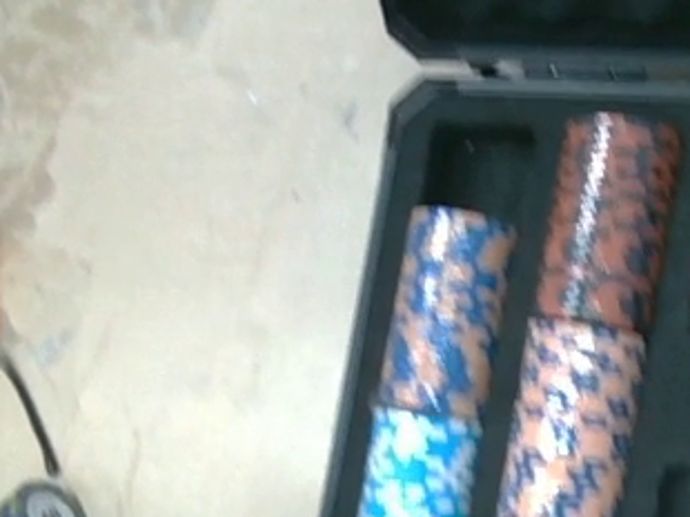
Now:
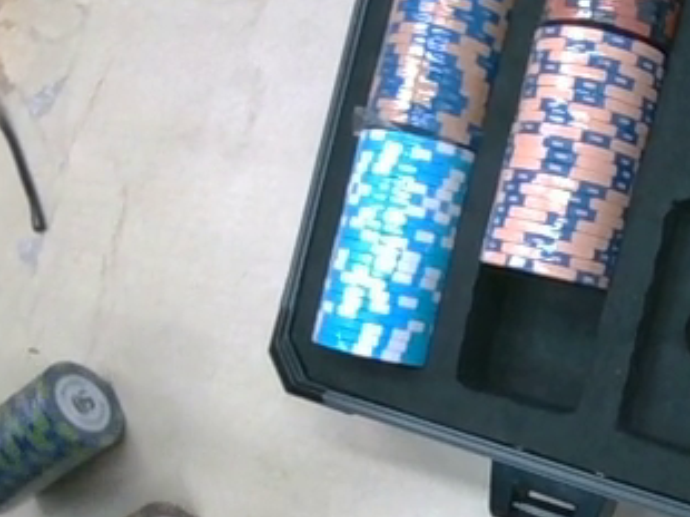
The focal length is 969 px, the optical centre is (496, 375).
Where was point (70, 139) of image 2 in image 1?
[79, 387]
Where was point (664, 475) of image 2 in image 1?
out of view
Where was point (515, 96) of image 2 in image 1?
[515, 377]
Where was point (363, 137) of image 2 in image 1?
[380, 414]
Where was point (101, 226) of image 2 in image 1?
[114, 469]
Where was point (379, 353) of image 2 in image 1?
out of view
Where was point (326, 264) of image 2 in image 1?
out of view
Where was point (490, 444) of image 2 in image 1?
out of view
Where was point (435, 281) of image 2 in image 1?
out of view
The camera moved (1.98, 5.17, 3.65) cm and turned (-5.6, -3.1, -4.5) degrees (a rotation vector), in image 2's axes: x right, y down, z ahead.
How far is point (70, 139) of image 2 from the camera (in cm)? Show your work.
In image 1: (79, 387)
Lens distortion: small
Corrected for the turn = (79, 387) rotated by (5.6, 3.1, 4.5) degrees = (142, 263)
Disparity in y = 263 - 139 = 124 px
Pixels from centre = 263 - 375 = -112 px
Depth = (focal length · move down - pixels from centre · move ahead) / disparity = (969 · 5.17 - (-112) · 3.65) / 124 = (5009.73 - (-408.8)) / 124 = 5418.53 / 124 = 43.7 cm
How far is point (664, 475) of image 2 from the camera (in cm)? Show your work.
In image 1: out of view, so can't triangulate
Estimated depth ≈ 26.7 cm
